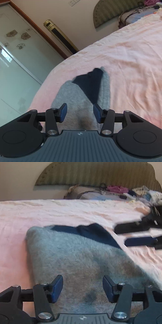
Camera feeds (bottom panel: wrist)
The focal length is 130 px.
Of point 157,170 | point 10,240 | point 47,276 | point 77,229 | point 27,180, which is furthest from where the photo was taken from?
point 157,170

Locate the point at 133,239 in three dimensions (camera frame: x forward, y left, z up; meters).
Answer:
(0.176, -0.075, 0.005)

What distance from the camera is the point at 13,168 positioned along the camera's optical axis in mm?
1029

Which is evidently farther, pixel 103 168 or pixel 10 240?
pixel 103 168

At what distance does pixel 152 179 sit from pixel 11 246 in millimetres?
2187

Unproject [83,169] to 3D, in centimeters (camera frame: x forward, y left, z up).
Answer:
(129.3, -2.8, 84.0)

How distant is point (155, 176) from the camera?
166.2 centimetres

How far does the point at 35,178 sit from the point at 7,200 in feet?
1.27

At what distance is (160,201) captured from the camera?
118.5 centimetres

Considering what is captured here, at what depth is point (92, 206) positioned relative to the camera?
637 millimetres

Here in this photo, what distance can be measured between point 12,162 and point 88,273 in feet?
4.51

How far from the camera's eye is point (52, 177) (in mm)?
1233

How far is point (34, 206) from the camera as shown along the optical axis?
0.55 meters

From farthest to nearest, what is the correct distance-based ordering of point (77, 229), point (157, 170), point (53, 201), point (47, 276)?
point (157, 170)
point (53, 201)
point (77, 229)
point (47, 276)

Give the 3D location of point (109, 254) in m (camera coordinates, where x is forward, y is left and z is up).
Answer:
(0.242, -0.054, -0.021)

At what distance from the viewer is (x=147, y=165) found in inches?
59.47

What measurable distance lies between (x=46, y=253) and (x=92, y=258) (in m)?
0.08

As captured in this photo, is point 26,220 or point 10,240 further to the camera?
point 26,220

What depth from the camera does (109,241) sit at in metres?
0.29

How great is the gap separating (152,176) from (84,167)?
3.917 ft

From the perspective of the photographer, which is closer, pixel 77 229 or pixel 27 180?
pixel 77 229

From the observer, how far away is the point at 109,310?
15.5cm

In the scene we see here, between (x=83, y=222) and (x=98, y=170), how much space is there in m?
1.22
